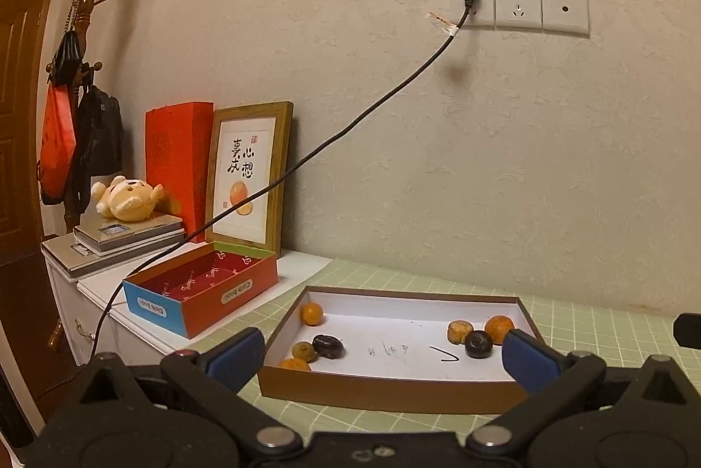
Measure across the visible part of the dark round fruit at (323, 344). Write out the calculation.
Real span ~ 4.1 cm
Edge pixels: (312, 342), (344, 350)
Apparent span = sqrt((344 - 312)**2 + (350 - 342)**2) = 33 px
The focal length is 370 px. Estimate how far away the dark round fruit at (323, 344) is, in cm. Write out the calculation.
Depth = focal length * real span / apparent span = 370 * 4.1 / 33 = 46.0 cm
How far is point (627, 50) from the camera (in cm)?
48.1
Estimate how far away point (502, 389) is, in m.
0.343
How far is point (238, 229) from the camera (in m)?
0.829
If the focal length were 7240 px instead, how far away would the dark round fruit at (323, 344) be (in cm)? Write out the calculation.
Depth = focal length * real span / apparent span = 7240 * 4.1 / 33 = 899.5 cm
